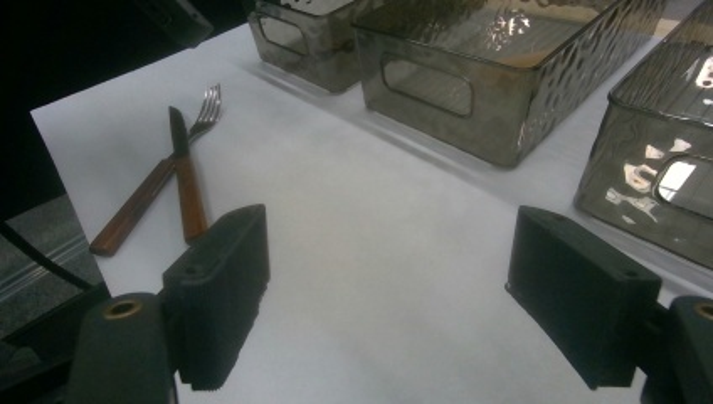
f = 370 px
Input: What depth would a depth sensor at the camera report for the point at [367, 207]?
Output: 25.1 cm.
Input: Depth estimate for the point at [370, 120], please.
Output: 32.3 cm.
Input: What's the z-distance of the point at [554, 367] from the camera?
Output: 16.5 cm.
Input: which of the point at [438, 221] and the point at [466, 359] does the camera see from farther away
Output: The point at [438, 221].
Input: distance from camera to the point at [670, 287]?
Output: 18.3 cm.
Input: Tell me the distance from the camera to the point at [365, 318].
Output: 19.5 cm.
